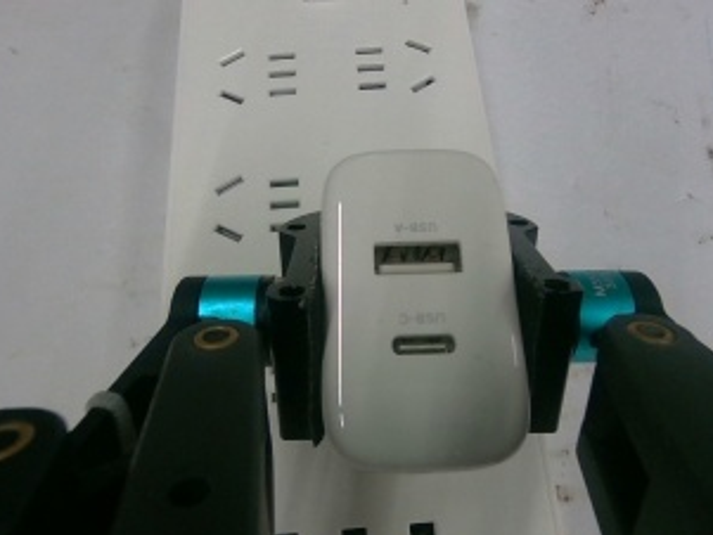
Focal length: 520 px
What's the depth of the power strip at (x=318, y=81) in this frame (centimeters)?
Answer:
The camera is 14 cm from the power strip at (x=318, y=81).
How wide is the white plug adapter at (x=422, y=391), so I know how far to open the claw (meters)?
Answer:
Probably around 0.03 m.
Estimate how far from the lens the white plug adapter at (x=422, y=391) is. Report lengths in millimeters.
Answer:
Its depth is about 87 mm.
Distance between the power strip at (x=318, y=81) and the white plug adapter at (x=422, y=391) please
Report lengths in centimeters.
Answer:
Approximately 10 cm.
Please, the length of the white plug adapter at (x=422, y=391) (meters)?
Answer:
Maybe 0.06 m.
